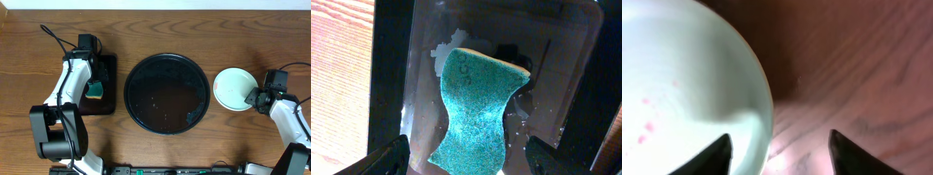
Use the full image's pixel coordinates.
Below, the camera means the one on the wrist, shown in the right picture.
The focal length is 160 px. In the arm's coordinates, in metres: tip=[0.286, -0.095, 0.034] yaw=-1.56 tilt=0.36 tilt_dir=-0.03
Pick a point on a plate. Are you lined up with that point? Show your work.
Plate: pixel (686, 73)
Spot straight below the gripper: (775, 125)
Gap right in the image ≈ -0.076 m
Gap up in the image ≈ 0.044 m
Image right, in the arm's axes = (cos(yaw), sin(yaw)) = (cos(-1.56), sin(-1.56)) = (0.011, -1.000)
Image up, in the arm's axes = (-sin(yaw), cos(yaw)) = (1.000, 0.011)
Move = gap right × image right + gap up × image up = -0.076 × (0.011, -1.000) + 0.044 × (1.000, 0.011) = (0.043, 0.076) m
New position = tip + move = (0.286, -0.095) + (0.043, 0.076) = (0.329, -0.019) m
Length of the move = √(0.043² + 0.076²) = 0.087 m
Lined up (within 0.02 m)? 0.087 ≥ 0.02, so no
